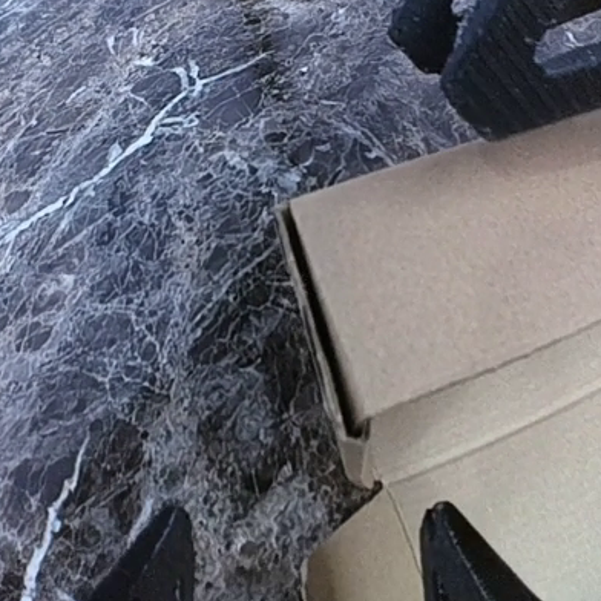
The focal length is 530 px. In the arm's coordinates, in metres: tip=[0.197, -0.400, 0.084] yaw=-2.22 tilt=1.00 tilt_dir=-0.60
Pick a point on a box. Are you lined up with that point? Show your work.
Box: pixel (453, 302)
Spot straight below the gripper: (332, 541)
Gap right in the picture ≈ 0.028 m
Gap up in the picture ≈ 0.036 m
Picture right, in the arm's axes = (cos(yaw), sin(yaw)) = (cos(-2.22), sin(-2.22)) = (-0.605, -0.797)
Picture up, in the arm's axes = (-sin(yaw), cos(yaw)) = (0.797, -0.605)
Move = gap right × picture right + gap up × picture up = 0.028 × (-0.605, -0.797) + 0.036 × (0.797, -0.605) = (0.012, -0.044) m
Goal = tip + move = (0.197, -0.400) + (0.012, -0.044) = (0.209, -0.444) m
Distance to move = √(0.012² + (-0.044)²) = 0.046 m
Lined up (within 0.02 m)? 0.046 ≥ 0.02, so no
